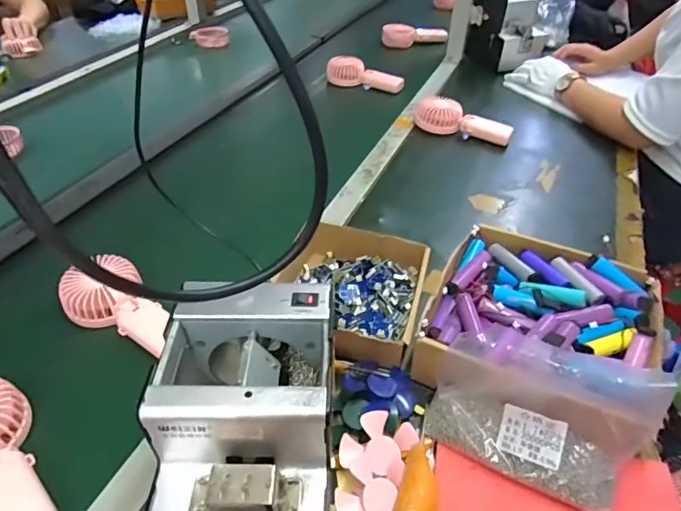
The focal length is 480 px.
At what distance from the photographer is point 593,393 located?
1.263 ft

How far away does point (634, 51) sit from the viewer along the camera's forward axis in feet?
3.27

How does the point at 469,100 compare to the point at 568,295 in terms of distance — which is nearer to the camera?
the point at 568,295

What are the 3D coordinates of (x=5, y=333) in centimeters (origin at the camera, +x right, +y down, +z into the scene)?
(-42.1, 9.8, 59.9)

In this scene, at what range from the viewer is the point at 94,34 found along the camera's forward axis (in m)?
1.25

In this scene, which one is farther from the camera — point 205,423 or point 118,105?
point 118,105

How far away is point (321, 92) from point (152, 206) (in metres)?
0.52

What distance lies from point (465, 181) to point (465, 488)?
0.53 metres

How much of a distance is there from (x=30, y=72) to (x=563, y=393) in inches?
50.67

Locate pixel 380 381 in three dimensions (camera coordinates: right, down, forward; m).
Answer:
(0.040, 0.125, 0.473)

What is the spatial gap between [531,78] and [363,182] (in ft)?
1.67

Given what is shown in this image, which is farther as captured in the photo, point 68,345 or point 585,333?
point 68,345

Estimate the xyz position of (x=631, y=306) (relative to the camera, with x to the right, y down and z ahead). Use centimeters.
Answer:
(30.2, 5.3, 49.5)

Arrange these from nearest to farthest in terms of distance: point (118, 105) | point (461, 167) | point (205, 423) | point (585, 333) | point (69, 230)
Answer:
point (205, 423) < point (585, 333) < point (69, 230) < point (461, 167) < point (118, 105)

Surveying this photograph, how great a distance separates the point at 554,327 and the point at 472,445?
5.55 inches

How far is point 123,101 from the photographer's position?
3.340 feet

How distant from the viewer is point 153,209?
81.6 cm

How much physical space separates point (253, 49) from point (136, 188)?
817mm

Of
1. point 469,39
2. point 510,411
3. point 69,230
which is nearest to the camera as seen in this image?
point 510,411

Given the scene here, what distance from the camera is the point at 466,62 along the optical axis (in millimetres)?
1127

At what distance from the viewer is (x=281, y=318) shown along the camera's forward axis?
374 millimetres

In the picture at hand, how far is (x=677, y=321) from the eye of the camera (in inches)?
43.26

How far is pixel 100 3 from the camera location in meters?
1.37
